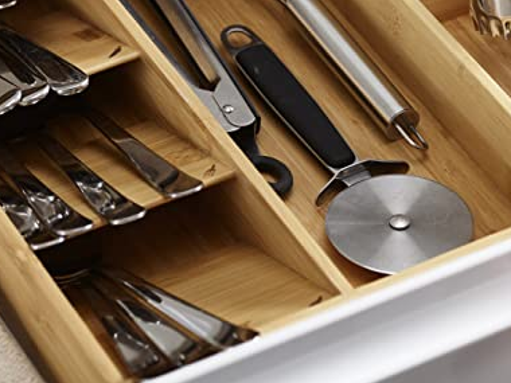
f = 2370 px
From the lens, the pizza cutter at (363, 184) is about 128 cm away.
